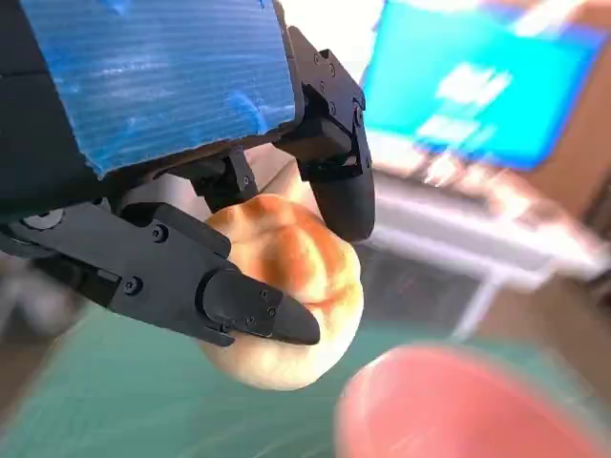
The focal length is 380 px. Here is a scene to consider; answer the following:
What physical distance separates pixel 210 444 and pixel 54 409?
115 mm

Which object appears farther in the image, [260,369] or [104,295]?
[260,369]

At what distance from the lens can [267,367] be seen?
0.126 metres

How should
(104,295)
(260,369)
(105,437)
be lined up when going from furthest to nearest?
1. (105,437)
2. (260,369)
3. (104,295)

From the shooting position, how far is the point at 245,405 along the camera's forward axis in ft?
1.051

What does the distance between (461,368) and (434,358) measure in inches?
0.87

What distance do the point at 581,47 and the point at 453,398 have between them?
842 millimetres

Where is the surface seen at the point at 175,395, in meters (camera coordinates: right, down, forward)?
(-0.107, 0.136, 0.308)

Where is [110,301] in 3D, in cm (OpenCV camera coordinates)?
(-3.9, 1.4, 7.5)

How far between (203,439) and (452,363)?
0.653 ft

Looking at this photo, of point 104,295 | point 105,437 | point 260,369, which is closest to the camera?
point 104,295

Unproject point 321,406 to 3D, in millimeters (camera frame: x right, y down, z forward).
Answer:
(15, 160, 340)

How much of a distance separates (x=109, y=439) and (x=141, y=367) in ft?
0.223

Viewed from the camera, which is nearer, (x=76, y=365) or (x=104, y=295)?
(x=104, y=295)

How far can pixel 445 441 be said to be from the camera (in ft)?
0.929

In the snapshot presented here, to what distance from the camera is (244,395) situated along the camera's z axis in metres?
0.328

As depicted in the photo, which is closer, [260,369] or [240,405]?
[260,369]

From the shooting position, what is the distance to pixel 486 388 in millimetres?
283

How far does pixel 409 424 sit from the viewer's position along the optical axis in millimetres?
280

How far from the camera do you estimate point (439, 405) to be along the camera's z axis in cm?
28.6

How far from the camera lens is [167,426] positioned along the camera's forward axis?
28.2 cm

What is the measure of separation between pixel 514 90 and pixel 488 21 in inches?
6.11

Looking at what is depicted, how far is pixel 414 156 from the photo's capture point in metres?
0.913
